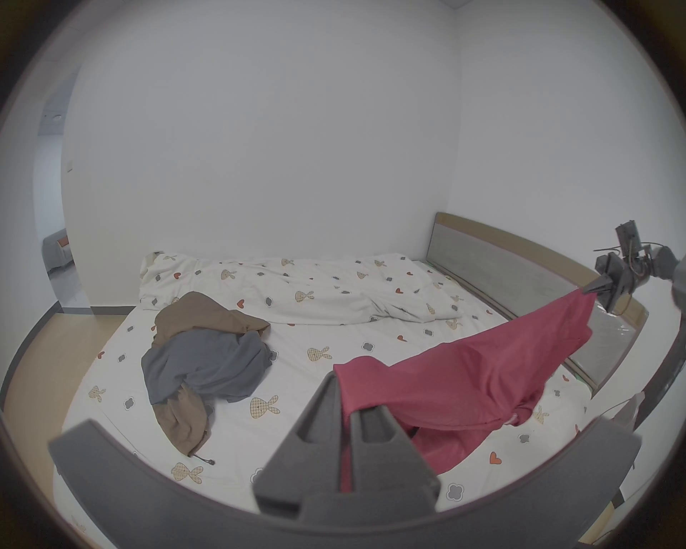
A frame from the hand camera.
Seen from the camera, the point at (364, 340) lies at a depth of 0.669 meters.
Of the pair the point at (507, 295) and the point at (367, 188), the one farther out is the point at (367, 188).
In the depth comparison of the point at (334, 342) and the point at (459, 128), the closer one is the point at (334, 342).
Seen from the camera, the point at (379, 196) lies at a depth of 1.169 meters.
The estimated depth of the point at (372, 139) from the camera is 0.987 meters.
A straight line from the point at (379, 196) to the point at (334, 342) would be 0.966 meters long.
